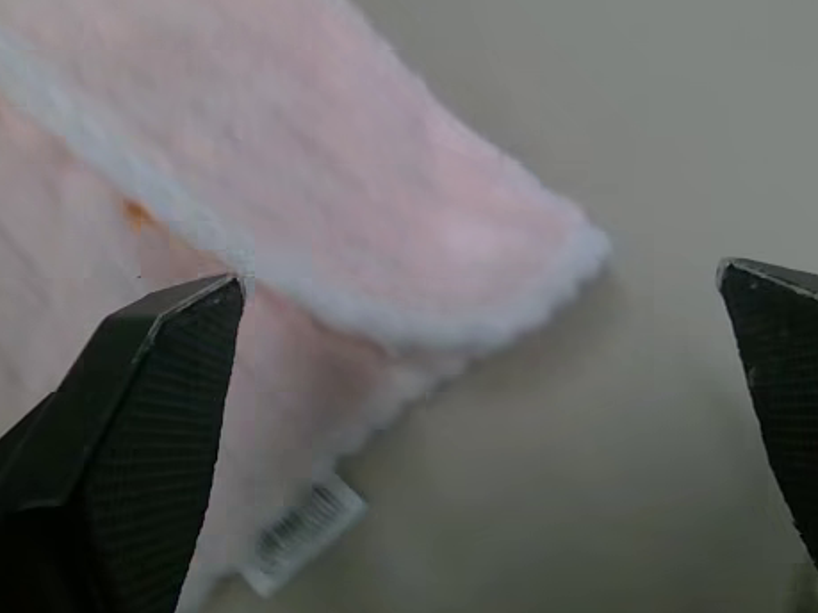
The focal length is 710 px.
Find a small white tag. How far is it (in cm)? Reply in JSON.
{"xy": [298, 531], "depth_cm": 12.2}
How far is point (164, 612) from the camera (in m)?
0.072
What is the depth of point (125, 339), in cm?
7.1
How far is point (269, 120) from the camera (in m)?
0.156
